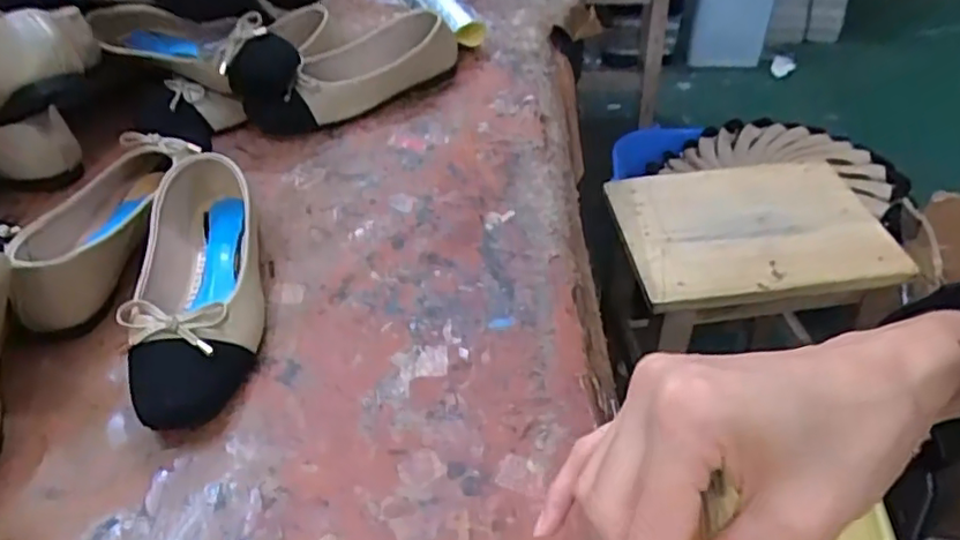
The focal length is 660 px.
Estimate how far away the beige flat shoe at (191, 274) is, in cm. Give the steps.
Edges: (181, 158), (209, 421)
Actual size across the line of sight ≈ 20.0 cm
Size in the image = √((209 − 181)² + (421 − 158)²) = 264 px
Distance from the camera = focal length × actual size / size in the image = 660 × 20.0 / 264 = 50.0 cm
